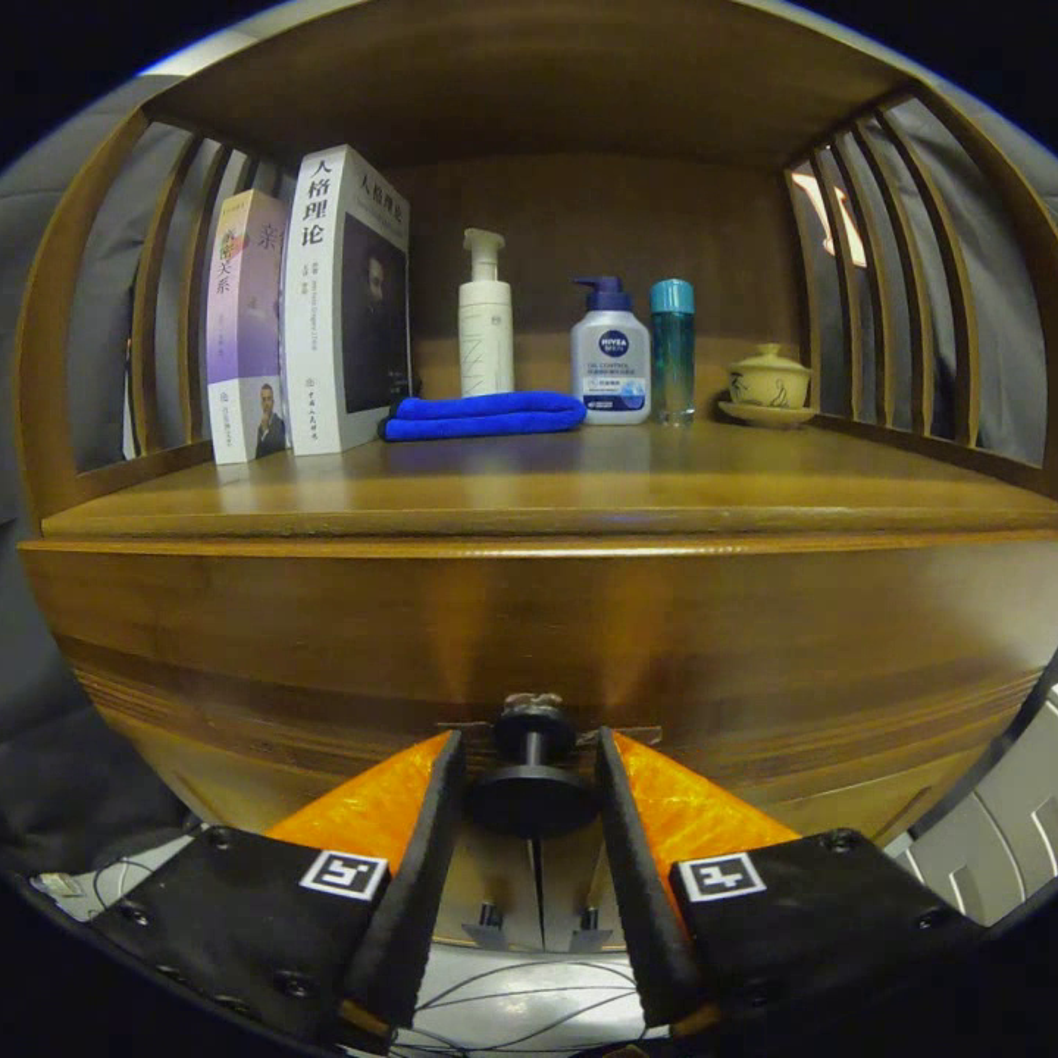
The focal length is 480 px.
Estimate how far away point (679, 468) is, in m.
0.187
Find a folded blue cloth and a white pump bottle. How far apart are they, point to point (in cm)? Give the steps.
Folded blue cloth: at (484, 407), depth ~ 29.9 cm
White pump bottle: at (487, 316), depth ~ 32.3 cm
Gap across the image ~ 9.7 cm
Depth gap = 32.3 - 29.9 = 2.4 cm
Distance = sqrt(gap across the image**2 + depth gap**2) = sqrt(9.7**2 + 2.4**2) = 10.0 cm
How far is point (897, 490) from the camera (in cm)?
15.2
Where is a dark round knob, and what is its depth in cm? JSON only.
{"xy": [532, 800], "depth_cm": 11.5}
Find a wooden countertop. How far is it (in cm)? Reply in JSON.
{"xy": [562, 484], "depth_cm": 15.9}
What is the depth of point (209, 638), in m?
0.139
